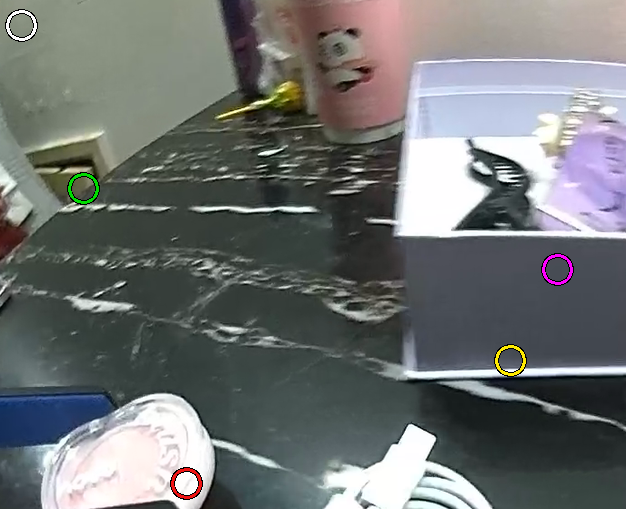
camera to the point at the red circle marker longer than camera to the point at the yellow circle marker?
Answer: Nope.
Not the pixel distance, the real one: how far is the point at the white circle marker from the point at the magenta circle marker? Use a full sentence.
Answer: Going straight from the point at the white circle marker to the point at the magenta circle marker covers 44.2 inches.
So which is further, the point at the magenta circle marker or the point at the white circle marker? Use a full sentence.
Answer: Depth comparison of the point at the magenta circle marker and the point at the white circle marker: the farther is the point at the white circle marker.
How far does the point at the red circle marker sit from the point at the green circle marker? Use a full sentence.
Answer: Going straight from the point at the green circle marker to the point at the red circle marker covers 40.0 inches.
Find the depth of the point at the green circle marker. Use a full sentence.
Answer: Judging by eye, the point at the green circle marker is 40.9 inches from the camera.
